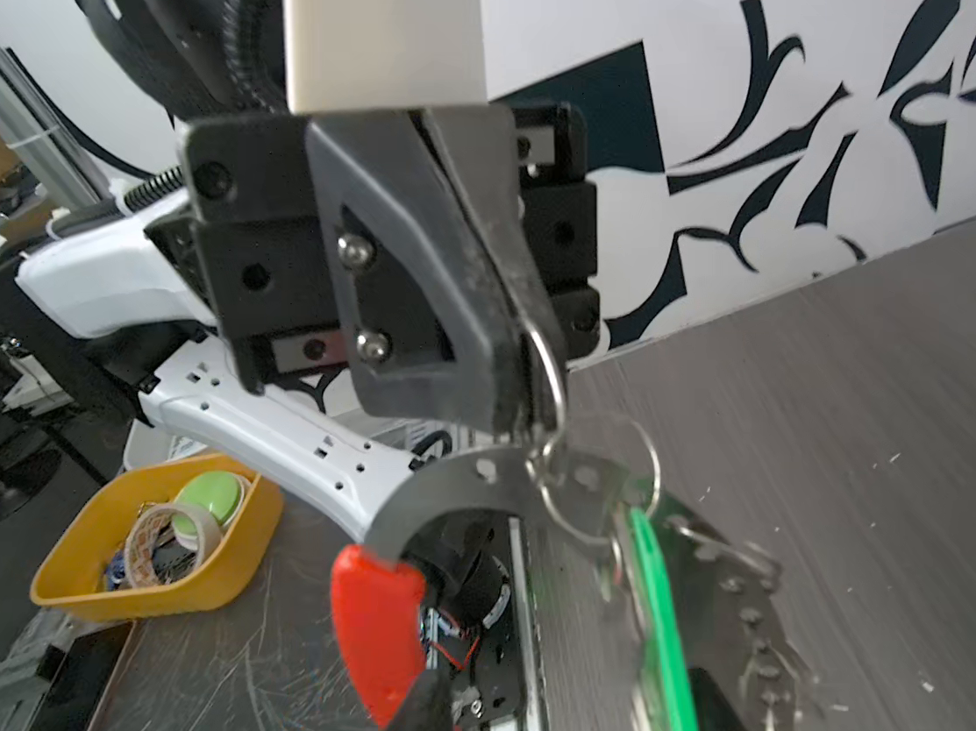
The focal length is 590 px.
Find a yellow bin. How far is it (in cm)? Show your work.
Pixel: (67, 585)
Edge pixels: (53, 550), (276, 524)
Apparent size = √((276 - 53)² + (550 - 524)²) = 225 px
Real size ≈ 25.6 cm
Depth = focal length · real size / apparent size = 590 · 25.6 / 225 = 67.1 cm
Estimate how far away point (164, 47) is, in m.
0.18
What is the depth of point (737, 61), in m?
0.61
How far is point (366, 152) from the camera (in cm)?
11.5
